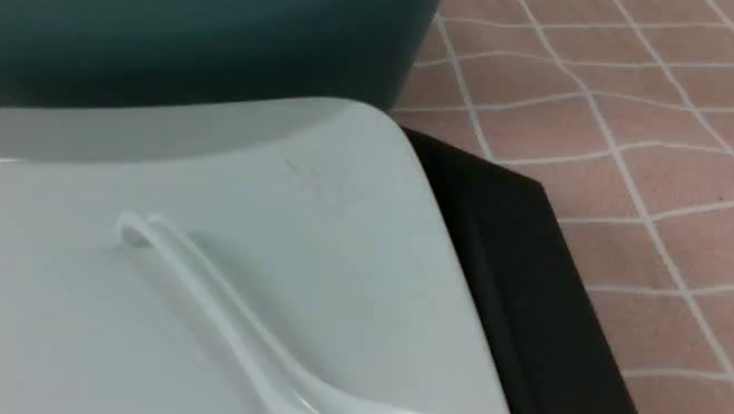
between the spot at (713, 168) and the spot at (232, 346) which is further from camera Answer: The spot at (713, 168)
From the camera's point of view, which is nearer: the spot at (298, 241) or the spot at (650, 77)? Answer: The spot at (298, 241)
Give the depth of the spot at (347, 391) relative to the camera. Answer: 29.3 cm
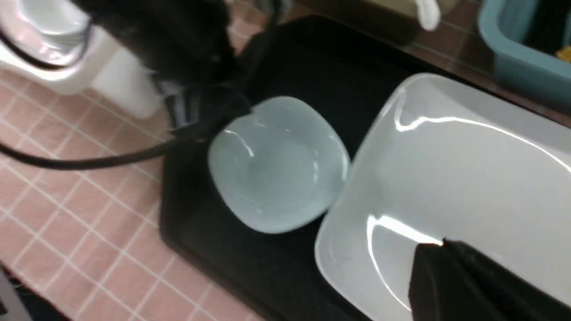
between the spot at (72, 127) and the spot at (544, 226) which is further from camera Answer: The spot at (72, 127)
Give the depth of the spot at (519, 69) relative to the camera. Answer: 35.3 cm
